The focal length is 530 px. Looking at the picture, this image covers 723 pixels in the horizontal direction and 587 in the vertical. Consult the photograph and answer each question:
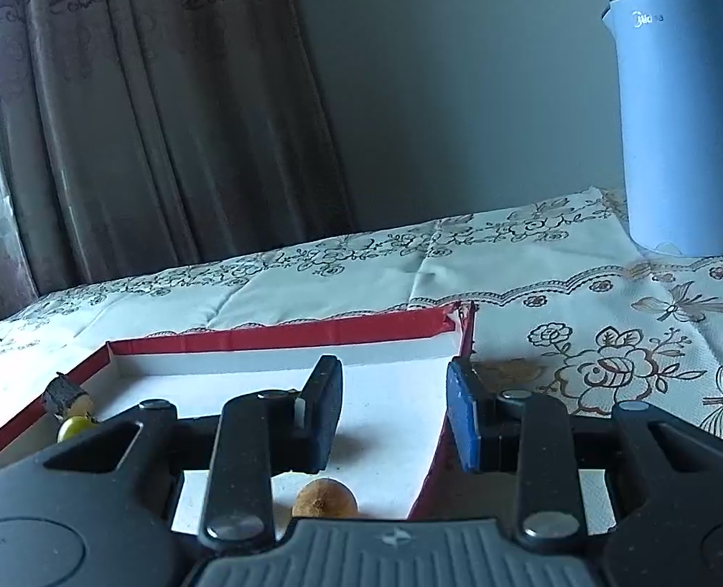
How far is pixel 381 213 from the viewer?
140.7 cm

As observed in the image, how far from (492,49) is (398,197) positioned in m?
0.450

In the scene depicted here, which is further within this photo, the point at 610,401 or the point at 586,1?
the point at 586,1

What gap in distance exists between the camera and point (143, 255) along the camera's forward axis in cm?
100.3

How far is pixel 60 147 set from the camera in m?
0.829

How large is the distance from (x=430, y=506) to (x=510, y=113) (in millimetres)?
1071

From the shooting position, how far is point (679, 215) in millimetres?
381

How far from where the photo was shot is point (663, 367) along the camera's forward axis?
26.7 cm

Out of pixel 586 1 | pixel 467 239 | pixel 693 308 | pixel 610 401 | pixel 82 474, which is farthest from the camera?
pixel 586 1

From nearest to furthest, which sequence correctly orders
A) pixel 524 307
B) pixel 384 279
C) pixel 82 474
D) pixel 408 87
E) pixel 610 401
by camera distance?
pixel 82 474, pixel 610 401, pixel 524 307, pixel 384 279, pixel 408 87

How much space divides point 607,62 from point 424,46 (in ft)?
1.387

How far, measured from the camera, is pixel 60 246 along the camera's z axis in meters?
0.881

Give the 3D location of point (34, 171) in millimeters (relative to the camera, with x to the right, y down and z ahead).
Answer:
(-596, -204, 823)

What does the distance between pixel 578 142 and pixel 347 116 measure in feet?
1.951

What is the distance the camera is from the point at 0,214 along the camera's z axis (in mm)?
823

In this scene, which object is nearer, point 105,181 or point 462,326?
point 462,326

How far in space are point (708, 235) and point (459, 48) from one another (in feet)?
2.904

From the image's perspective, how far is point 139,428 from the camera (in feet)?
0.277

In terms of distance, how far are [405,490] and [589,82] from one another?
100.1 cm

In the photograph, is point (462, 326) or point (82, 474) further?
point (462, 326)

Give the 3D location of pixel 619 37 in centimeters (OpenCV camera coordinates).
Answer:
(22.3, -21.9, 38.9)

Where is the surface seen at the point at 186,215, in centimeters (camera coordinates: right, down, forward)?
(-36.8, -15.7, 107.9)

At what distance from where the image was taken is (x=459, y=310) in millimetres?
332
